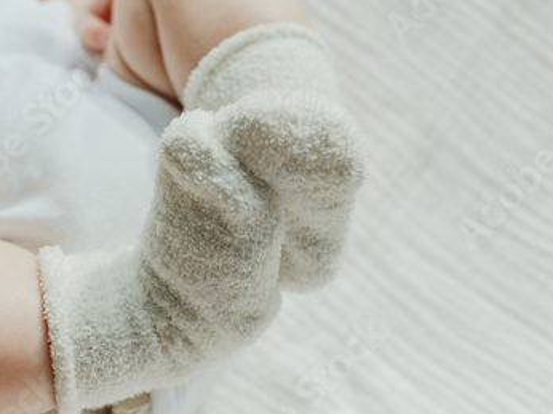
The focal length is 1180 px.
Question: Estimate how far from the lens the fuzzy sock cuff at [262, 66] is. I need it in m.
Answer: That's 0.464 m.

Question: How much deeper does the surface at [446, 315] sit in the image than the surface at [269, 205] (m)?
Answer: The surface at [446, 315] sits 0.182 m further back.

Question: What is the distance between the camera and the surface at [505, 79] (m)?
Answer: It's roughly 0.613 m from the lens.

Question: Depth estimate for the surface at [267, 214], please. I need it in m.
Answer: Roughly 0.408 m from the viewpoint.

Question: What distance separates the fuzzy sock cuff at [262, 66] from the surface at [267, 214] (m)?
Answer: Roughly 0.081 m in a straight line.

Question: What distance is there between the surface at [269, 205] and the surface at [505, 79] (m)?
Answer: Around 0.250 m.

